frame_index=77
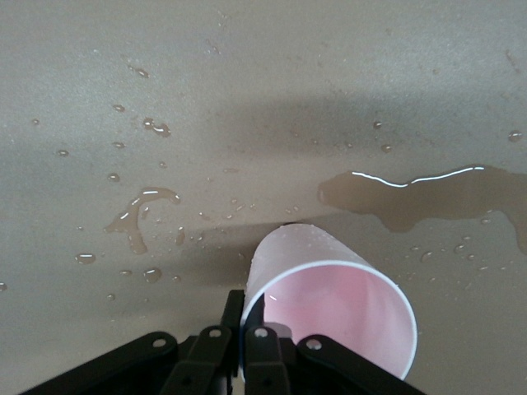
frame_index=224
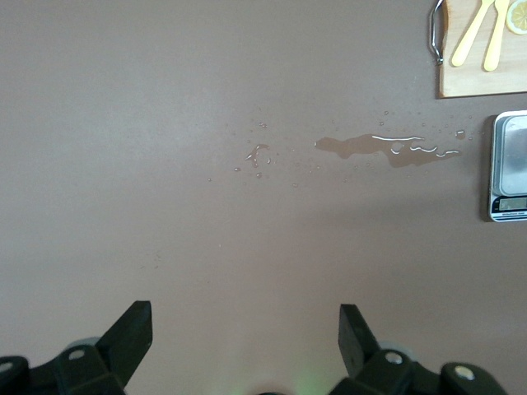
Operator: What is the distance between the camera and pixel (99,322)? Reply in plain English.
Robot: By my estimate, pixel (99,322) is 68.0 centimeters from the camera.
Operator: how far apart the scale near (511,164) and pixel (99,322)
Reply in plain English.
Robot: The distance from the scale near (511,164) to pixel (99,322) is 86.8 centimeters.
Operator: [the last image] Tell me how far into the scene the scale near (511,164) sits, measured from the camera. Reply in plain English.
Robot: The range from the camera to the scale near (511,164) is 56.6 centimeters.
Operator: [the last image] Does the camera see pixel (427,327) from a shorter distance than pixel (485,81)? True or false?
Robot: false
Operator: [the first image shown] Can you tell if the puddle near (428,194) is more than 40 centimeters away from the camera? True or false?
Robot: false
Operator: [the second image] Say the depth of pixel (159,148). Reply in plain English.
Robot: Seen from the camera, pixel (159,148) lies at a depth of 60.7 centimeters.
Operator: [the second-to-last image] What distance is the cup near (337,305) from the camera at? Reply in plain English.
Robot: Relative to the camera, the cup near (337,305) sits at a depth of 19.9 centimeters.
